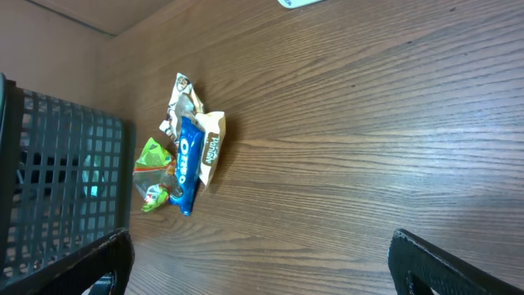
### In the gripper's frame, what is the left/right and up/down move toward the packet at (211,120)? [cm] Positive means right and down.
[-8.7, 8.1]

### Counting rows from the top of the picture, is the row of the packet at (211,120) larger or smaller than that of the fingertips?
smaller

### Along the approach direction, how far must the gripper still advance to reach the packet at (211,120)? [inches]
14.6

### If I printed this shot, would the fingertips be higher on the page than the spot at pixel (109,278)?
yes

